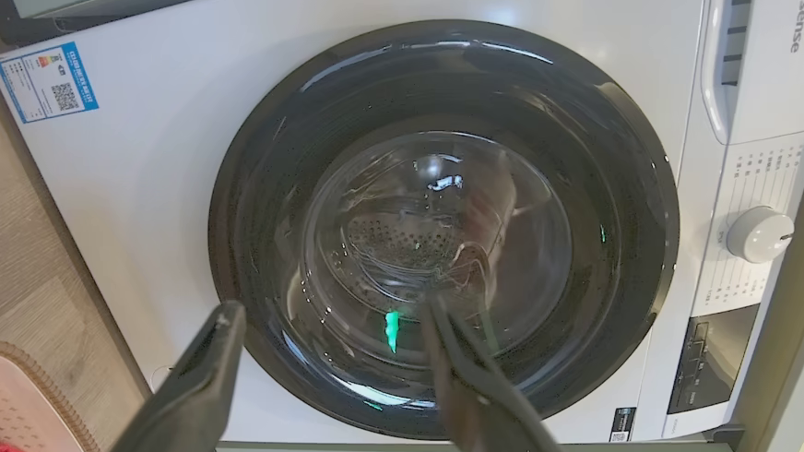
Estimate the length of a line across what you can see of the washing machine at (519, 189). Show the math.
Real size ≈ 81.8 cm
Edge pixels: (50, 191), (799, 188)
Apparent size = √((799 - 50)² + (191 - 188)²) = 749 px
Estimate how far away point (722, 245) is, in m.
0.455
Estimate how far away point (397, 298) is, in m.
0.562
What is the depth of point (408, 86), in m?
0.406
